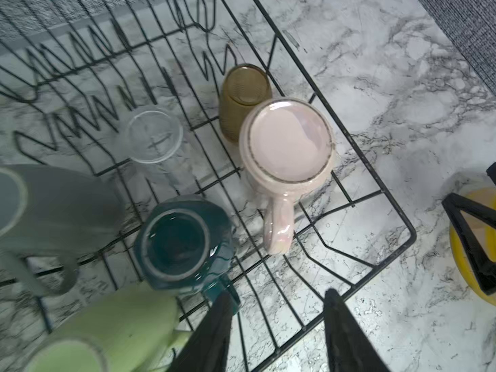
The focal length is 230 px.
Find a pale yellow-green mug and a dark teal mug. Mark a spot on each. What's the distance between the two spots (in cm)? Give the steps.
Pale yellow-green mug: at (120, 335), depth ≈ 16.5 cm
Dark teal mug: at (183, 244), depth ≈ 16.7 cm
Difference in the image plane ≈ 7.7 cm
Depth difference = 16.7 − 16.5 = 0.2 cm
Straight-line distance = √(difference in the image plane² + depth difference²) = √(7.7² + 0.2²) = 7.7 cm
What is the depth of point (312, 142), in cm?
18.9
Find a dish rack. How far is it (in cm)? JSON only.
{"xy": [93, 67], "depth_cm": 32.9}
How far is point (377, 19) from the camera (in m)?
0.421
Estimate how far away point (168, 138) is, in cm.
22.1
